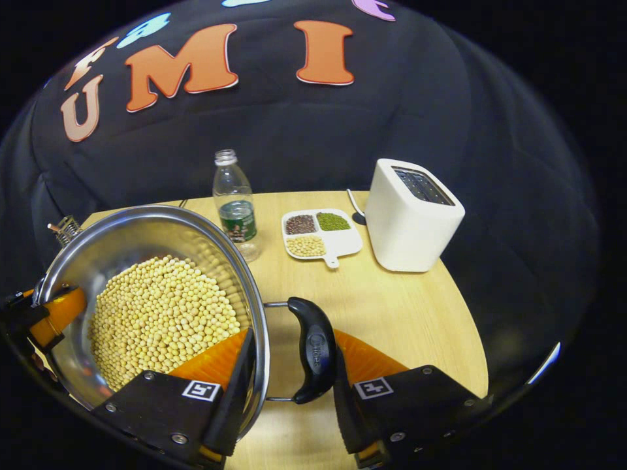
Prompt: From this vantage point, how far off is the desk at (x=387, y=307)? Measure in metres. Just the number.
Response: 0.296

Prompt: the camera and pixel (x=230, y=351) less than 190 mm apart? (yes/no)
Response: yes

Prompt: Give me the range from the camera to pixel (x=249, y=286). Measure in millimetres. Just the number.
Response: 121

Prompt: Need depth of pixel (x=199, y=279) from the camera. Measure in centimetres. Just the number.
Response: 18.8

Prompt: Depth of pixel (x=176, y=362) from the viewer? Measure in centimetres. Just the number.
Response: 12.0

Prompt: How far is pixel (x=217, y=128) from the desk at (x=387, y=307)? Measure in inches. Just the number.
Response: 24.7

